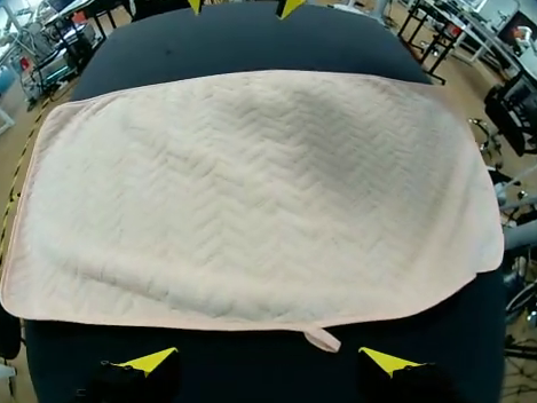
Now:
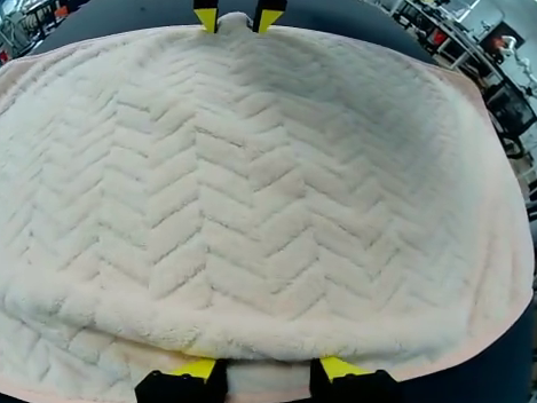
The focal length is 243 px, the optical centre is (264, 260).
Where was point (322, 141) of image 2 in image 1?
[291, 176]
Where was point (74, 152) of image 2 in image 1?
[144, 186]
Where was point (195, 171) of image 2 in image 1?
[217, 200]
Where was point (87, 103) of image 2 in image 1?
[145, 150]
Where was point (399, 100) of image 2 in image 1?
[362, 129]
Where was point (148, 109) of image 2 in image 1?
[187, 159]
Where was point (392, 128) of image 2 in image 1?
[348, 157]
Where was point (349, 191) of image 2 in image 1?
[305, 208]
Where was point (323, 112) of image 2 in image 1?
[295, 155]
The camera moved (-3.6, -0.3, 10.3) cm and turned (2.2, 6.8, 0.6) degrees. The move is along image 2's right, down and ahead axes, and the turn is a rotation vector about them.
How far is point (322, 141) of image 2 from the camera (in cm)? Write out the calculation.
Match in image 1: (291, 176)
Lens distortion: too large to triangulate
Depth: about 12.9 cm
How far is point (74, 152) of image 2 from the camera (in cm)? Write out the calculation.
Match in image 1: (144, 186)
Lens distortion: too large to triangulate
Depth: about 9.9 cm
